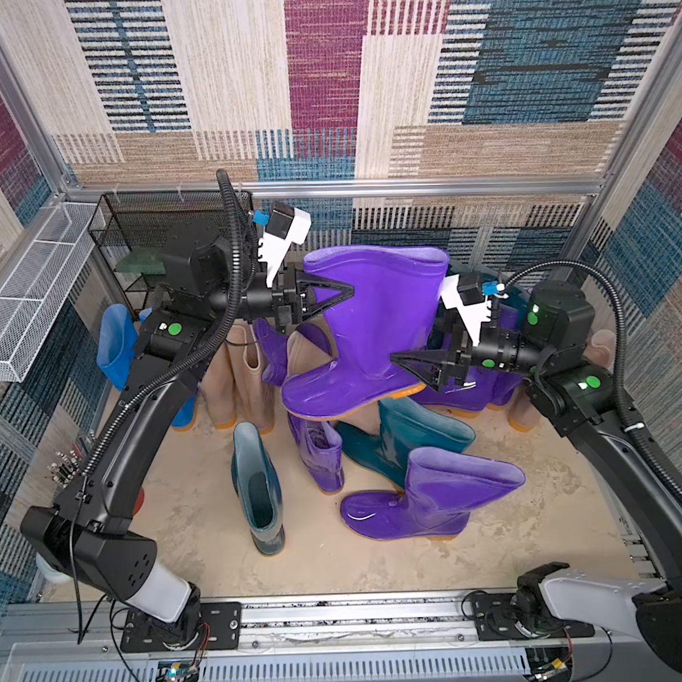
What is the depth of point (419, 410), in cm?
72.2
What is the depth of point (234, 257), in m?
0.36
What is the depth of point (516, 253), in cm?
113.8
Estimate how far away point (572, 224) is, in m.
1.07
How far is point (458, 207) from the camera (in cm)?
103.3
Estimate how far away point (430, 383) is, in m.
0.57
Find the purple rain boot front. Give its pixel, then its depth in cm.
(456, 478), 64.2 cm
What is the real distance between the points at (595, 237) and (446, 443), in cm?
71.7
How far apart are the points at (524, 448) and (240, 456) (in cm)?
64.5
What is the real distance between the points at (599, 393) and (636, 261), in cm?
58.9
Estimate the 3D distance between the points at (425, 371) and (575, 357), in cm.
17.6
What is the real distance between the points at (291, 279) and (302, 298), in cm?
2.9
